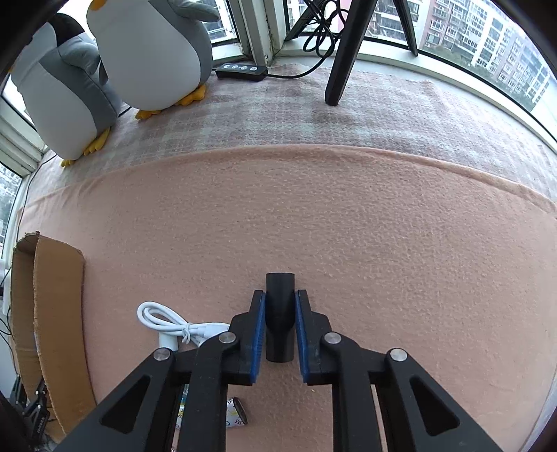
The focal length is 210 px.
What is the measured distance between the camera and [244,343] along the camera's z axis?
0.076 meters

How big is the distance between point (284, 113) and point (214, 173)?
86mm

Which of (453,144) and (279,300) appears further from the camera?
(453,144)

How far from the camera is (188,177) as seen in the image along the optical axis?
0.162 m

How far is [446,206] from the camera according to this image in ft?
0.432

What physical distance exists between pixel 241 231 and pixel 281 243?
0.029 meters

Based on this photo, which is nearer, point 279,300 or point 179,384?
point 179,384

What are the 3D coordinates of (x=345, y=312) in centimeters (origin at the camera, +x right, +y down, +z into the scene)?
(4.0, 4.3, 12.3)

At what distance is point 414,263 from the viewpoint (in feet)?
0.409

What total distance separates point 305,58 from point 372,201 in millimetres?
217

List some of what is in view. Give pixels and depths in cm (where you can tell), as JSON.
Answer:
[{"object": "cardboard box", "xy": [45, 296]}, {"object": "coiled white USB cable", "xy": [170, 322]}, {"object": "pink blanket", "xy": [348, 226], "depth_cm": 13.7}]

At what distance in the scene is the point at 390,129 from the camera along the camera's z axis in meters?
0.157

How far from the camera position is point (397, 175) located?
14.3 centimetres

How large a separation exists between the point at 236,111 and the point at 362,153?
12.7 centimetres

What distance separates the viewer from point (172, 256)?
0.145 m

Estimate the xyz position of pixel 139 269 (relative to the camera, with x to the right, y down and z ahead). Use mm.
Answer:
(-113, 22, 146)

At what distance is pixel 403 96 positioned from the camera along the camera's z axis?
0.170m

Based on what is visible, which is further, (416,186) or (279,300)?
(416,186)
